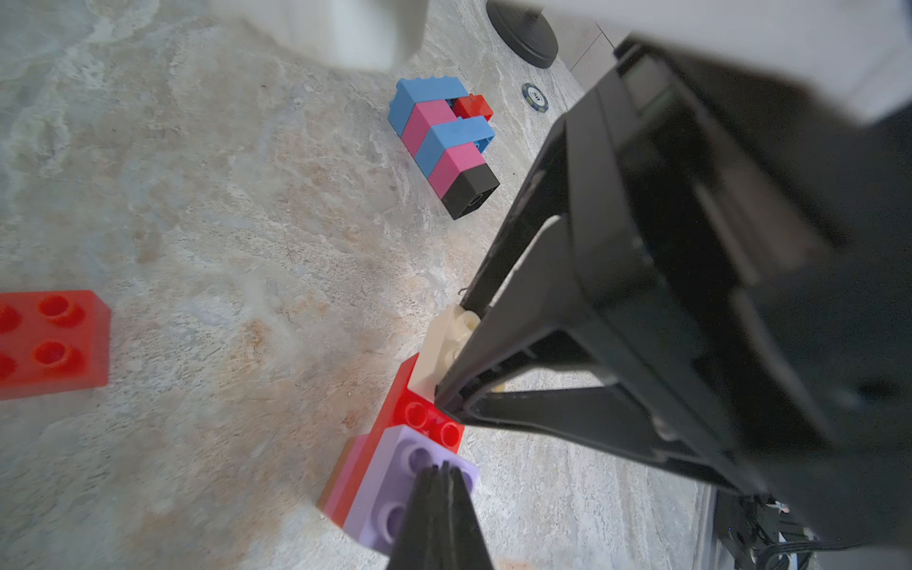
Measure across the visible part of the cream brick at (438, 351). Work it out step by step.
Real size: about 3.6 cm
Edges: (415, 392), (463, 309)
Apparent size = sqrt((463 - 415)^2 + (392 - 309)^2) = 96 px
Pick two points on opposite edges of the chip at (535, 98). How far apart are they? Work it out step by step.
Real size: about 4.3 cm
Edges: (523, 84), (546, 110)
Apparent size = sqrt((546 - 523)^2 + (110 - 84)^2) = 35 px
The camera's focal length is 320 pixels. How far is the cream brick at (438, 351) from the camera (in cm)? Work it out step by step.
Distance from the camera = focal length * real size / apparent size = 320 * 3.6 / 96 = 12.0 cm
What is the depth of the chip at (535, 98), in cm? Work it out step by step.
Distance from the camera = focal length * real size / apparent size = 320 * 4.3 / 35 = 39.3 cm
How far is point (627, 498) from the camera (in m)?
0.250
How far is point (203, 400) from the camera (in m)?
0.147
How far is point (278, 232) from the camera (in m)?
0.190
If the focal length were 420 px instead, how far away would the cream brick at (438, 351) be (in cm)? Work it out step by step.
Distance from the camera = focal length * real size / apparent size = 420 * 3.6 / 96 = 15.8 cm
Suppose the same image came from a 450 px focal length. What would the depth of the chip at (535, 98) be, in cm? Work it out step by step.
Distance from the camera = focal length * real size / apparent size = 450 * 4.3 / 35 = 55.3 cm
